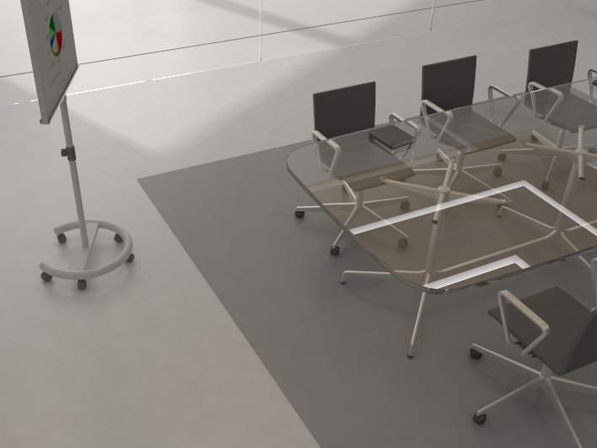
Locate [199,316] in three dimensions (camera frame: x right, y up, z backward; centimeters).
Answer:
(-52, -48, -390)

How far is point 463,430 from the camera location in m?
3.33

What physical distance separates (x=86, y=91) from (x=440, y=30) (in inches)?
141

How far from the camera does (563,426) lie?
3.38m

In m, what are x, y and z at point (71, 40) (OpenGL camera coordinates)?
(-1.15, 0.93, -3.81)

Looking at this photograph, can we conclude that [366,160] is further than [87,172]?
No

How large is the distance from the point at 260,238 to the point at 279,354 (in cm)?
99

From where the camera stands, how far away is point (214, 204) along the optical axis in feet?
15.7

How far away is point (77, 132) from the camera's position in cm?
554

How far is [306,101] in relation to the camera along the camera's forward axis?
6126 millimetres

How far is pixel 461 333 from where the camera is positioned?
3865 millimetres

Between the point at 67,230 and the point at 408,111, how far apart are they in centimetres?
295

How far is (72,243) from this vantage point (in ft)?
14.4

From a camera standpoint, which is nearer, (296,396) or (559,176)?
(296,396)

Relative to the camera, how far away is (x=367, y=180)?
12.1 ft

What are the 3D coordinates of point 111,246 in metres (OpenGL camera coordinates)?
(-1.10, -0.13, -4.38)

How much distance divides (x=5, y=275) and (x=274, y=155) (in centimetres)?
205

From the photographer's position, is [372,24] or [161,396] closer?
[161,396]

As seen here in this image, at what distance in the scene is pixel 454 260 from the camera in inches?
125

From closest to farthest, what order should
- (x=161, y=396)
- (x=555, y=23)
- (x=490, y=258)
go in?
(x=490, y=258)
(x=161, y=396)
(x=555, y=23)

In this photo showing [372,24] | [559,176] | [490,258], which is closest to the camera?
[490,258]

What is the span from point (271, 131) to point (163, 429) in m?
2.91

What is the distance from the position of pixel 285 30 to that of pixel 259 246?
2971 millimetres
